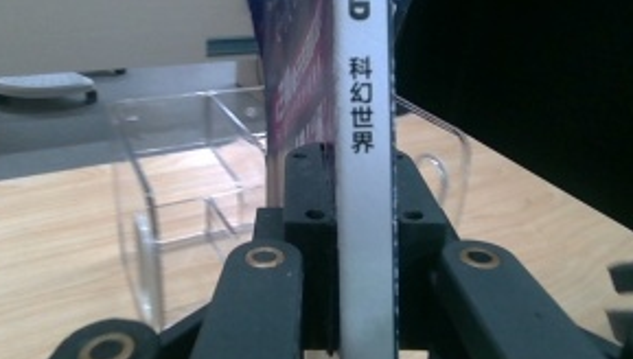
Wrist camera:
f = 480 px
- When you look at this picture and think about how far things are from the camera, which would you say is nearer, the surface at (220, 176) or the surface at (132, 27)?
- The surface at (220, 176) sits closer.
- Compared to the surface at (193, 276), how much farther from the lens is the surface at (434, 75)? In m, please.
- Depth difference is 1.32 meters.
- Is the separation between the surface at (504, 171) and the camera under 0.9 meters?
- Yes
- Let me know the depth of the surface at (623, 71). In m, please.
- 1.24 meters.
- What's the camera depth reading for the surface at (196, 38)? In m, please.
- I'd estimate 1.56 meters.
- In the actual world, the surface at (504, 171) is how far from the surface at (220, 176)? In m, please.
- Best guess: 0.37 meters.
